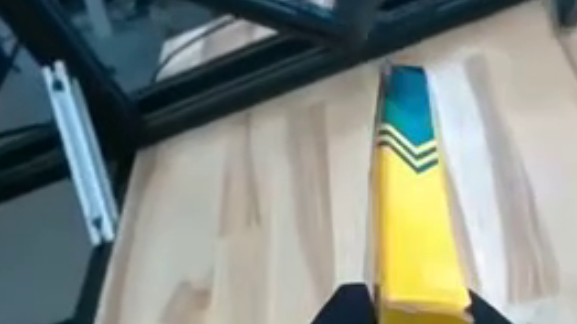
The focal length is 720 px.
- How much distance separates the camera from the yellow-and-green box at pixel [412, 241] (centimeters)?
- Looks like 9.5 centimeters.
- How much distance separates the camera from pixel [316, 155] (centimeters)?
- Looks like 55.3 centimeters.
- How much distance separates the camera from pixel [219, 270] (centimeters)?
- Looks like 50.6 centimeters.
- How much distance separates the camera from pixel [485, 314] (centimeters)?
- Looks like 9.0 centimeters.
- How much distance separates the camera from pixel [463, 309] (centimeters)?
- Looks like 8.2 centimeters.
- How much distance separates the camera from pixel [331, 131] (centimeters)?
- Looks like 56.6 centimeters.
